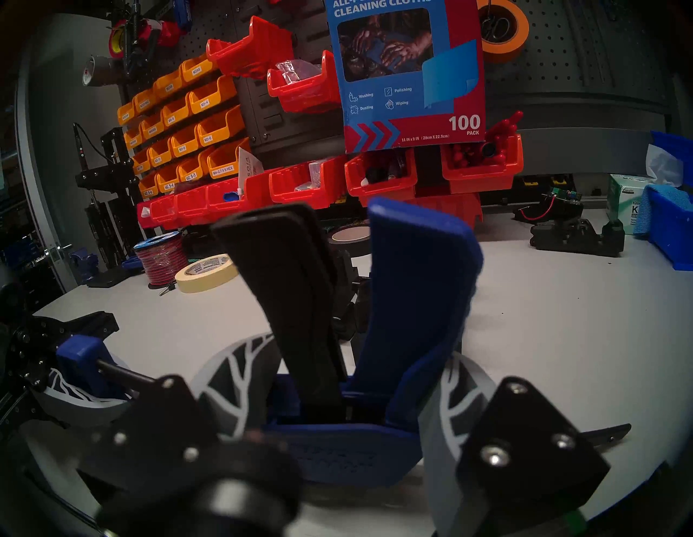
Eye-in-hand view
Input: Find the distance between pixel 552,287 and the camera. (Unit: cm)
Output: Its depth is about 25.3 cm.
Input: Distance from camera: which is greater, pixel 545,82 or the black trigger at 289,292?
Output: Pixel 545,82 is deeper.
Input: pixel 419,133 or pixel 588,280 nearer to camera
Output: Pixel 588,280, it seems.
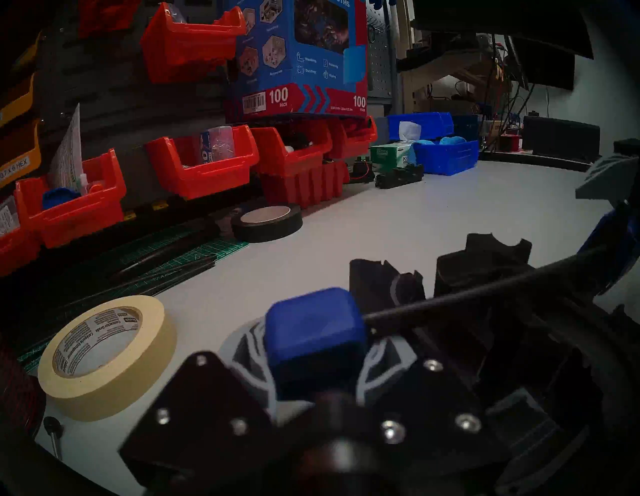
Input: Find the distance between the masking tape roll at 104,356 and the camera. (Unit: cm)
Output: Its depth is about 16.5 cm.
Input: Distance from camera: which is greater, pixel 484,231 or the black tape roll at 266,221?
Output: The black tape roll at 266,221 is deeper.
Input: pixel 206,135 or pixel 203,324 nearer to camera
Output: Pixel 203,324, it seems.
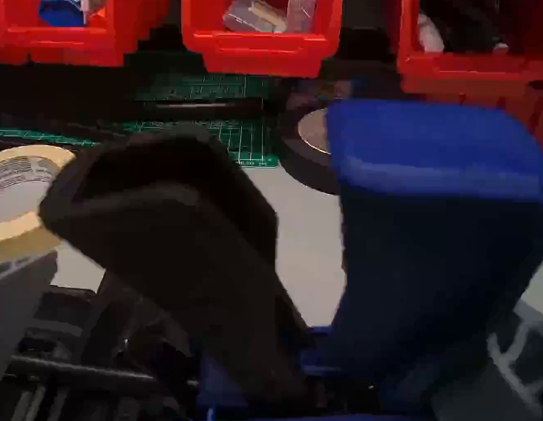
Input: Find the distance between pixel 161,4 and the camera. (Unit: cm)
Output: Its depth is about 34.6 cm.
Input: Distance from camera: which is greater, pixel 69,106 or pixel 49,3?
Output: Pixel 69,106 is deeper.
Input: pixel 361,44 or pixel 339,88 nearer to camera
Output: Pixel 339,88, it seems.
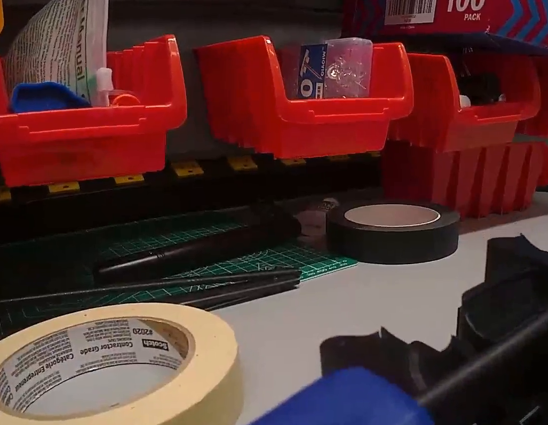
Input: Find the distance between pixel 223,387 and the camera. (Unit: cm)
Output: Its depth is about 17.1 cm.
Input: Distance from camera: which is greater, pixel 363,324 or pixel 57,236?
Output: Pixel 57,236 is deeper.
Input: pixel 148,313 or pixel 466,43 nearer to camera
Output: Pixel 148,313, it seems.
